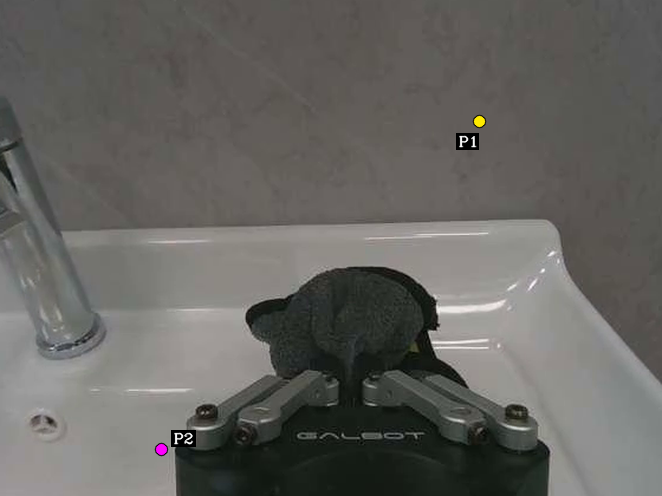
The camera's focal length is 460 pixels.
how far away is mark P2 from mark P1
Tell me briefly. I get 35.1 cm.
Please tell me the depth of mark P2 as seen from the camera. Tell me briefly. The camera is 33.6 cm from mark P2.
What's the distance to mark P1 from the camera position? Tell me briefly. About 36.8 cm.
